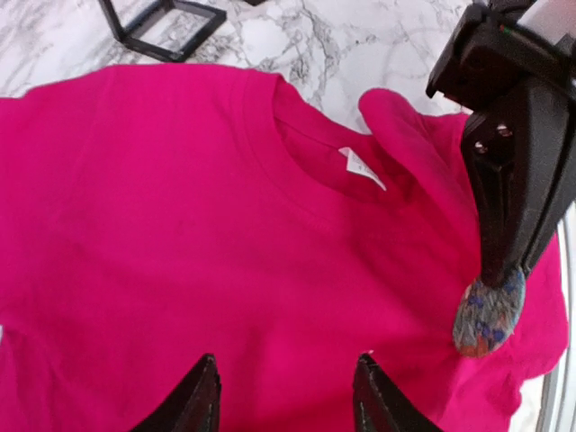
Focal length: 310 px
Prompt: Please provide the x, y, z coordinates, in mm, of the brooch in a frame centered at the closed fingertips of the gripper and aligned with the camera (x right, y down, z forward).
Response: (77, -13, 2)

